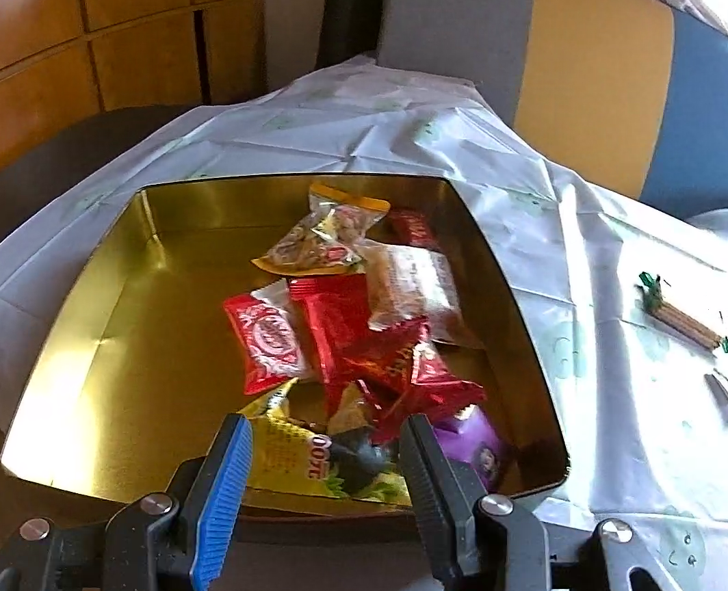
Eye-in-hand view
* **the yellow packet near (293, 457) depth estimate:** 17.7 centimeters.
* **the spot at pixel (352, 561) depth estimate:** 17.5 centimeters.
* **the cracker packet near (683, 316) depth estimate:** 29.8 centimeters.
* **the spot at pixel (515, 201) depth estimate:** 42.3 centimeters.
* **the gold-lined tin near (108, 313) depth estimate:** 27.4 centimeters.
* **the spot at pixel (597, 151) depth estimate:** 89.1 centimeters.
